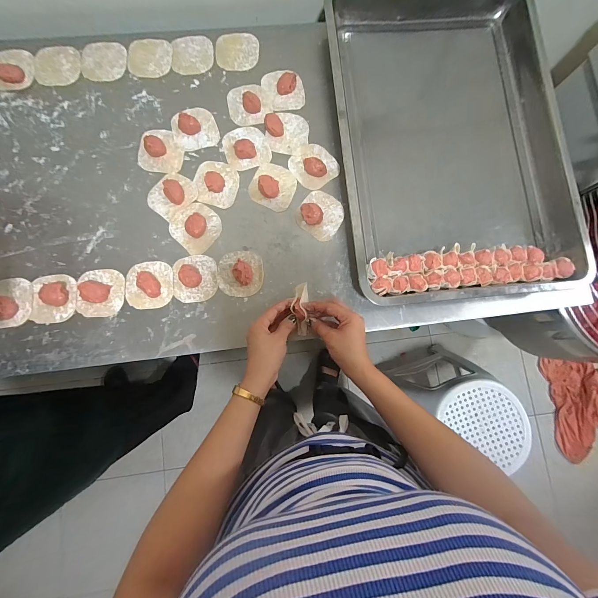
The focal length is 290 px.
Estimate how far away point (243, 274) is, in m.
0.478
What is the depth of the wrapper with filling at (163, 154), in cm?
51.5
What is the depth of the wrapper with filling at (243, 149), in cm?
52.2
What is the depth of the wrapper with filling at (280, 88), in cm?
54.3
